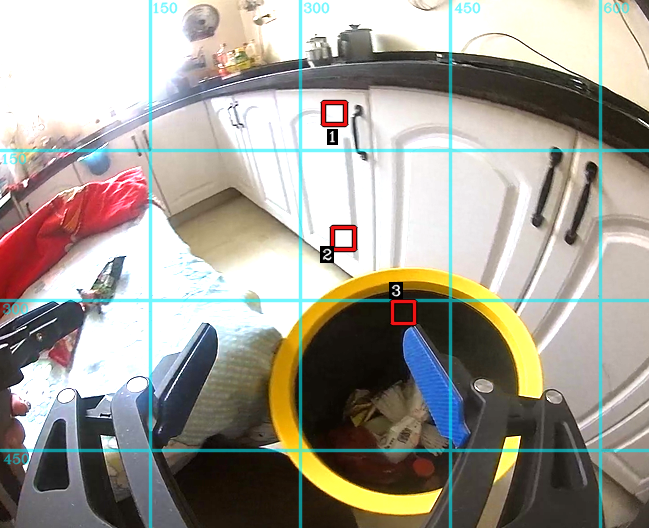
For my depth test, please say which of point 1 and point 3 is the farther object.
Point 1.
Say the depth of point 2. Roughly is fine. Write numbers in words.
Eighty-five centimetres.
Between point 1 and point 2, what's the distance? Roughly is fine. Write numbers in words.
Thirty-nine centimetres.
